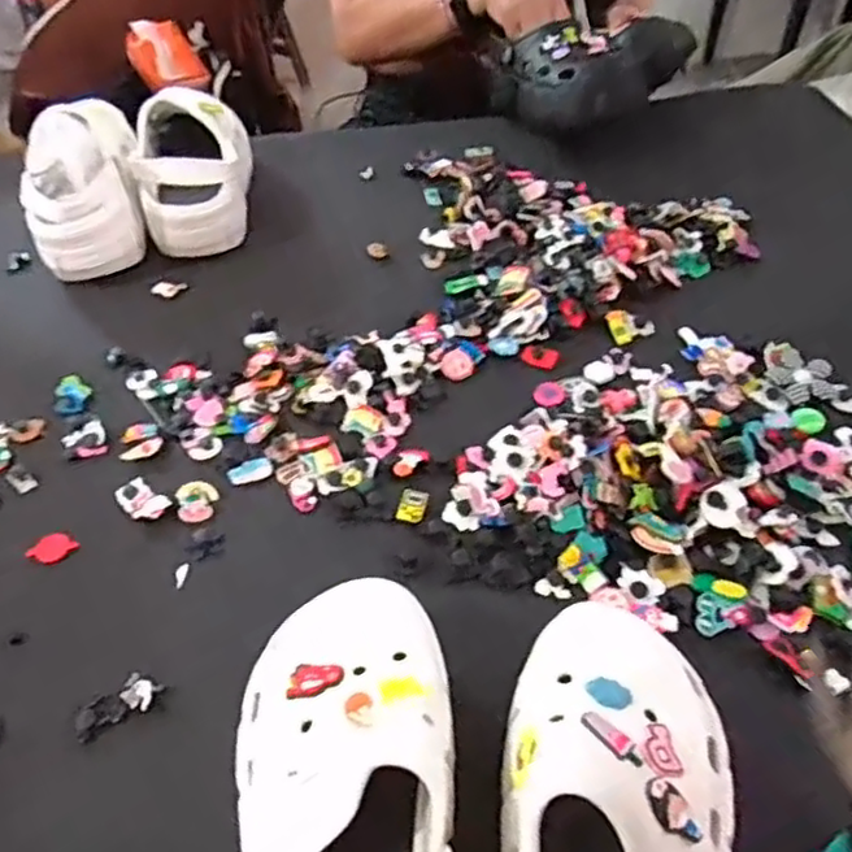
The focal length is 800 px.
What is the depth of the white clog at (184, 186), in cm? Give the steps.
Endpoints: (191, 88), (191, 258)
Actual size ≈ 17.6 cm
Size in pixels = 258 − 88 = 170 px
Depth = focal length × actual size ÷ size in pixels = 800 × 17.6 ÷ 170 = 82.8 cm
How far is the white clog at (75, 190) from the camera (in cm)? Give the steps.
Endpoints: (82, 100), (82, 282)
Actual size ≈ 18.1 cm
Size in pixels = 282 − 100 = 182 px
Depth = focal length × actual size ÷ size in pixels = 800 × 18.1 ÷ 182 = 79.6 cm
